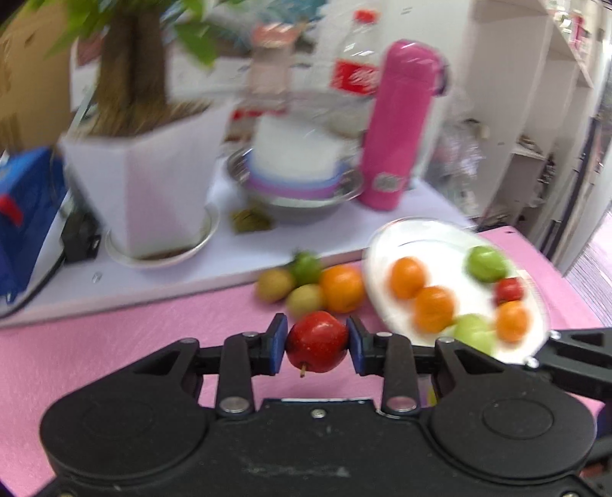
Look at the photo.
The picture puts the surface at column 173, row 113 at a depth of 16 cm.
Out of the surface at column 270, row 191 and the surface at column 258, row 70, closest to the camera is the surface at column 270, row 191.
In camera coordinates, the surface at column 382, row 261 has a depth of 26 cm.
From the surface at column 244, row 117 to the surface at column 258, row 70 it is 8 cm.
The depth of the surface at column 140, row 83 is 13 cm.
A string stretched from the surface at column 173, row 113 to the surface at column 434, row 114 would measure 39 cm.
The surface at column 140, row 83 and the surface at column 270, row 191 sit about 15 cm from each other.
